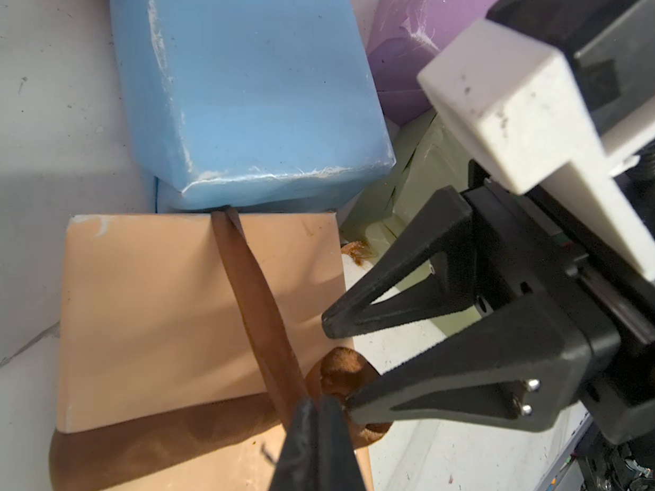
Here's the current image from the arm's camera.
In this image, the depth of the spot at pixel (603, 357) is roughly 10.9 cm.
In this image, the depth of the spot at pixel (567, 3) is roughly 6.7 cm.
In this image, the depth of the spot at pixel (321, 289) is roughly 18.9 cm.
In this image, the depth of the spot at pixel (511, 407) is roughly 14.5 cm.
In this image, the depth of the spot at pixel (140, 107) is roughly 16.9 cm.
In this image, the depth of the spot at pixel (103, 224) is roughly 14.3 cm.
